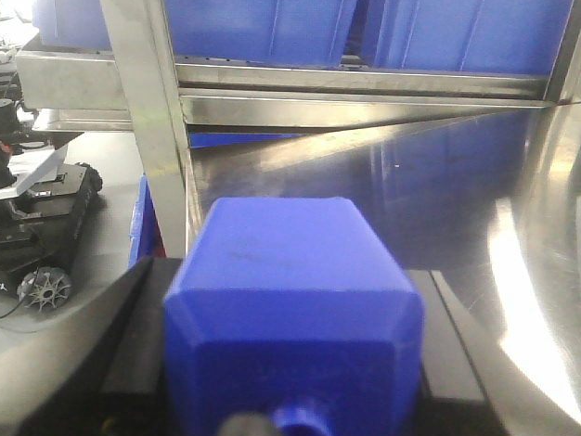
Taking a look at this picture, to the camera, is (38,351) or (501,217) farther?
(501,217)

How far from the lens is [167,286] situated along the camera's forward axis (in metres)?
0.098

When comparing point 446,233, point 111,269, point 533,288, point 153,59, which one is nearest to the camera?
point 533,288

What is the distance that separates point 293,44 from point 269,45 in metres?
0.038

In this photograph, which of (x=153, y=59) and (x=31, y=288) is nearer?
(x=153, y=59)

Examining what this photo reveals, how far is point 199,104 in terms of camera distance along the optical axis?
0.588 metres

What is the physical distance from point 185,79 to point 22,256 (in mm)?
1094

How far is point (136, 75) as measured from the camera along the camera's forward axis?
0.539 m

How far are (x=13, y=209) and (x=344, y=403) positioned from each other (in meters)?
1.725

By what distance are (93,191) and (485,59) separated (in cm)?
158.7

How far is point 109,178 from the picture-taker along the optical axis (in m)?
2.019

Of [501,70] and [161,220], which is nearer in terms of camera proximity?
[161,220]

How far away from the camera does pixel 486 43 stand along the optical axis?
0.701 m

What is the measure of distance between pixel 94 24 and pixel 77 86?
81 mm

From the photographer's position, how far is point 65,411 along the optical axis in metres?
0.063

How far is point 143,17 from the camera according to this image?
0.506m

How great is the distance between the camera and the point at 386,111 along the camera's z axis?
66.1 cm

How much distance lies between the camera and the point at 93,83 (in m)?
0.577

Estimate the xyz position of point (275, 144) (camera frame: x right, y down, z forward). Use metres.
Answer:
(-0.021, -0.101, 0.620)

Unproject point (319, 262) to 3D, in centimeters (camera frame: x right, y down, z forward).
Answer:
(0.5, 0.8, 8.1)

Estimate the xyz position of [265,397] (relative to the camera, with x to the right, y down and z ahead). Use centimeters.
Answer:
(-0.4, 2.7, 7.1)

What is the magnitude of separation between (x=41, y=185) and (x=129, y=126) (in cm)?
126.9

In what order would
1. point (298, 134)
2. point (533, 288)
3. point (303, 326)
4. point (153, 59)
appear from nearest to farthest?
point (303, 326), point (533, 288), point (153, 59), point (298, 134)
